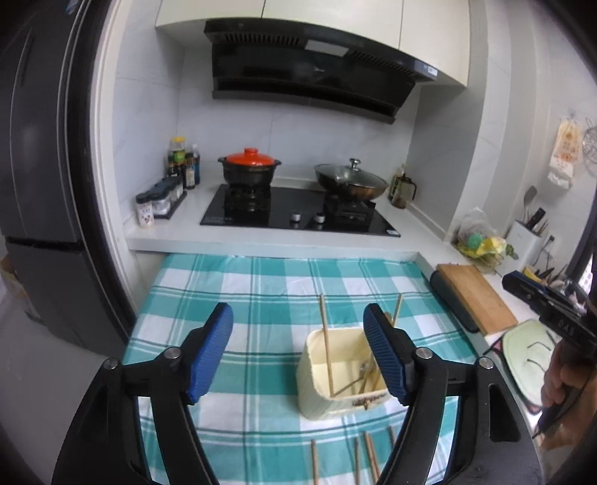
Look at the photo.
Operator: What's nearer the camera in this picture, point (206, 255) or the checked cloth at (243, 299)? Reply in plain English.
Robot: In the depth comparison of point (206, 255) and the checked cloth at (243, 299), the closer one is the checked cloth at (243, 299).
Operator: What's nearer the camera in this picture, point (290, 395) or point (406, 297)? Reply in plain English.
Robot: In the depth comparison of point (290, 395) and point (406, 297), the closer one is point (290, 395).
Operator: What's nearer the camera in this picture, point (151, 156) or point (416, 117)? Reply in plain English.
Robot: In the depth comparison of point (151, 156) and point (416, 117), the closer one is point (151, 156).
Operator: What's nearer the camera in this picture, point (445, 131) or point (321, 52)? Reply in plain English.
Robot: In the depth comparison of point (445, 131) and point (321, 52), the closer one is point (321, 52).
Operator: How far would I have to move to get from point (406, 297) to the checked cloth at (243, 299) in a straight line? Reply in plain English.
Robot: Point (406, 297) and the checked cloth at (243, 299) sit about 46.8 centimetres from each other.
